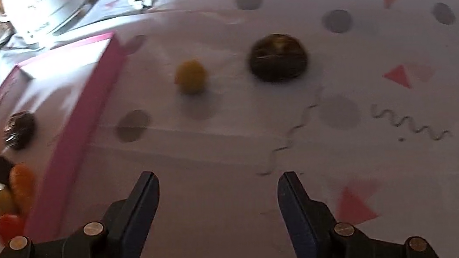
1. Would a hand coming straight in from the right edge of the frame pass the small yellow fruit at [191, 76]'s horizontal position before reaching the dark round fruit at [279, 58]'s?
No.
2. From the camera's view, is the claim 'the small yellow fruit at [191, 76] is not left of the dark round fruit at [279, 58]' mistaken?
Yes.
